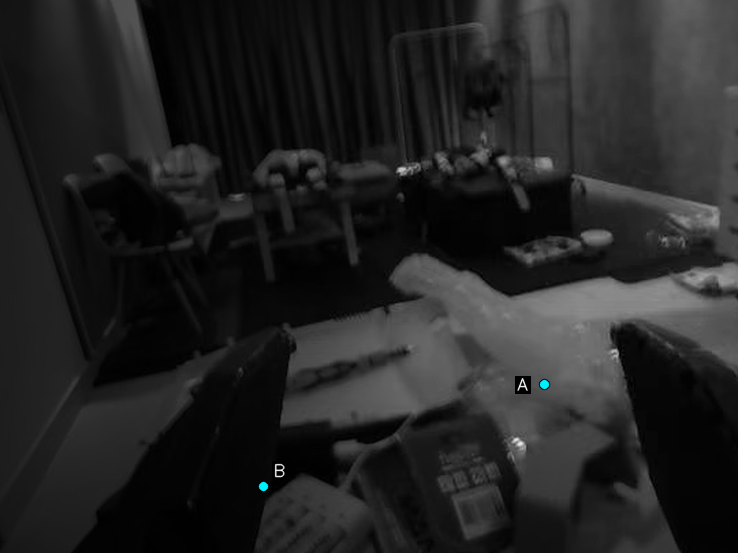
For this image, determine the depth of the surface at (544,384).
0.392 metres
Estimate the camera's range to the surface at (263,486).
0.095 metres
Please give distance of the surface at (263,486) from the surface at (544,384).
0.332 metres
